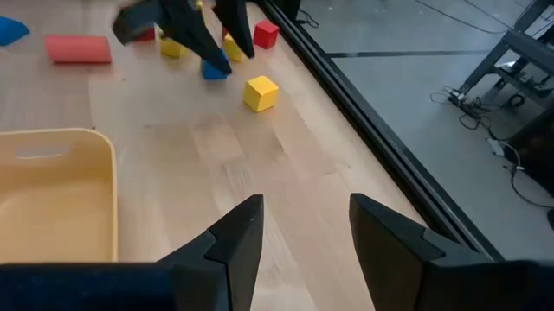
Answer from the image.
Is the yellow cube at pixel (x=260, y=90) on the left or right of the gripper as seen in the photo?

Left.

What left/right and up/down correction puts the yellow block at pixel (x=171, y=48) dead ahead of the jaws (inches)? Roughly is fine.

6in left, 2in up.

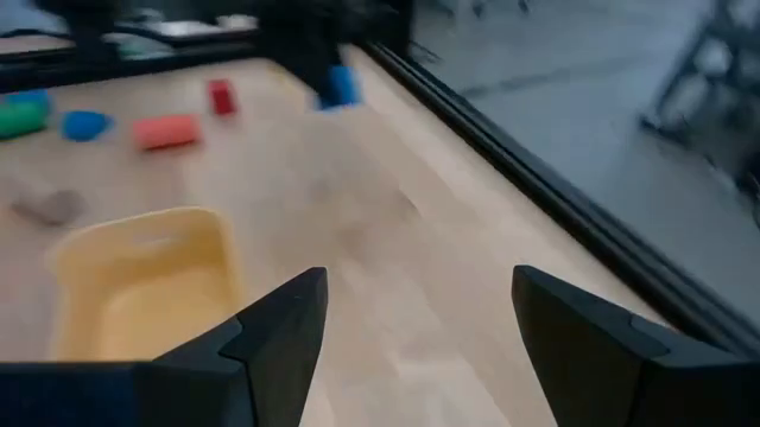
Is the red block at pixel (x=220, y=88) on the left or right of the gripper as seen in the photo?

Left.

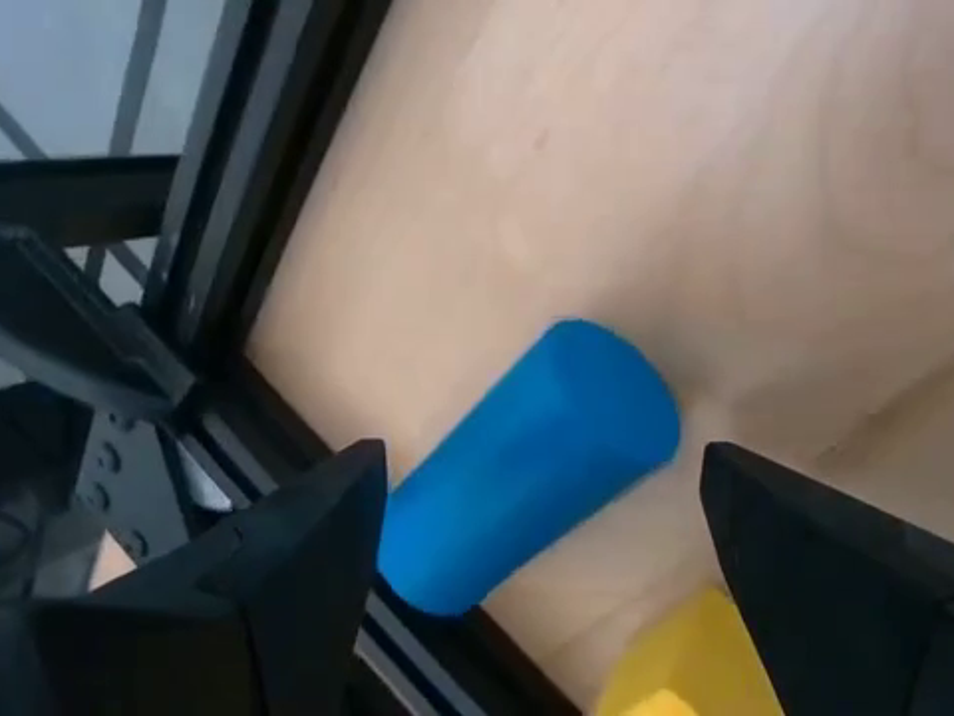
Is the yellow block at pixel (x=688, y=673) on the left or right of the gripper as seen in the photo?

Right.

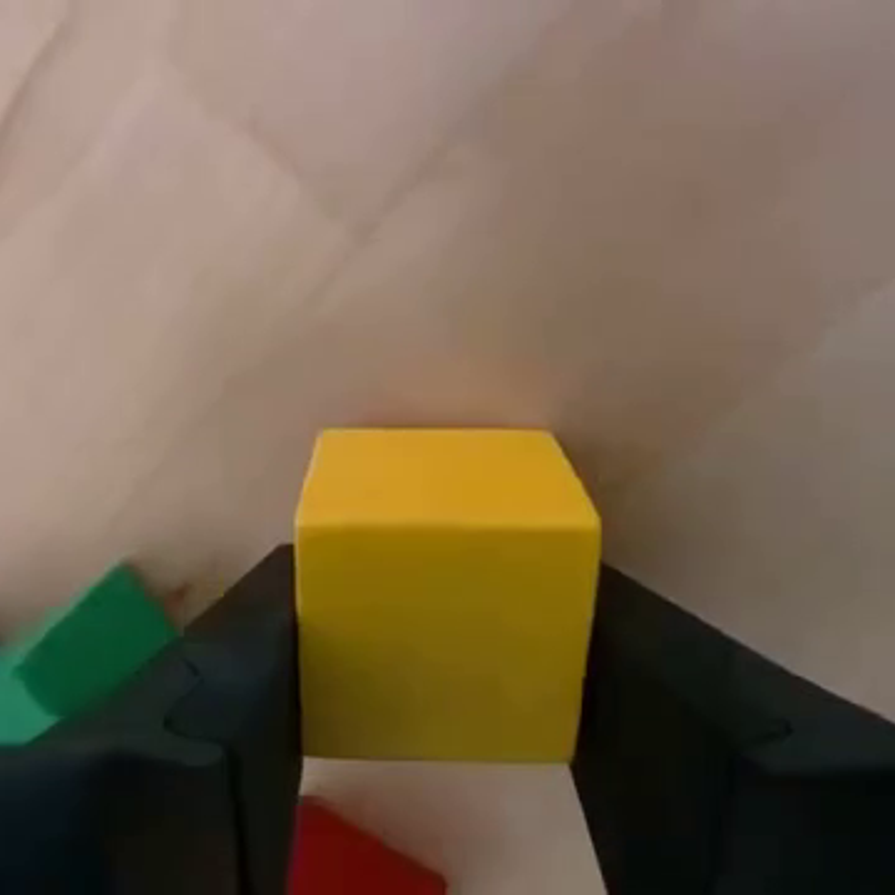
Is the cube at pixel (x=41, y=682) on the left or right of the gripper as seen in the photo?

Left.

